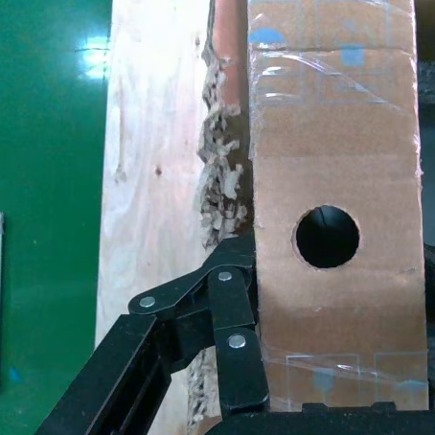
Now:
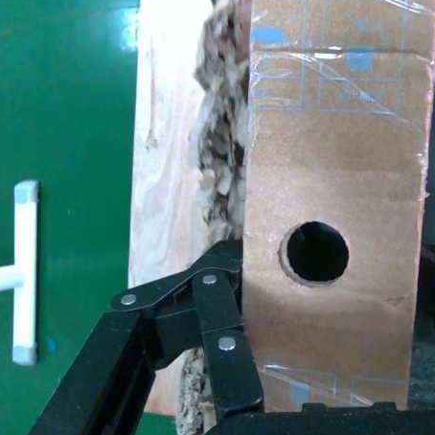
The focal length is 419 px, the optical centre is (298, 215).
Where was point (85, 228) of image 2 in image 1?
[50, 257]
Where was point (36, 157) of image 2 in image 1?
[0, 191]
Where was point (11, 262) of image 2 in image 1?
out of view
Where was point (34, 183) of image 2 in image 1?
out of view
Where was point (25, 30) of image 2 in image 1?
out of view
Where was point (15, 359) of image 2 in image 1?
out of view
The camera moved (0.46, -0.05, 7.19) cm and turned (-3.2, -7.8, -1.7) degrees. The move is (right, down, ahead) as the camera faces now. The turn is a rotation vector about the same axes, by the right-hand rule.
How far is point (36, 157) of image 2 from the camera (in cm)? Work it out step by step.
Match in image 1: (0, 191)
Lens distortion: small
With the camera's turn undone = (0, 191) rotated by (3.2, 7.8, 1.7) degrees = (79, 163)
Shift in x = 79 - 36 = 43 px
Pixels from centre = 79 - 298 = -219 px
Depth = (focal length * move right - pixels from centre * move ahead) / shift = (419 * 0.46 - (-219) * 7.19) / 43 = (192.74 - (-1574.61)) / 43 = 1767.35 / 43 = 41.1 cm
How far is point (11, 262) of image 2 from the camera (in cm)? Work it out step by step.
Match in image 1: out of view, so can't triangulate
Depth ~ 43.9 cm
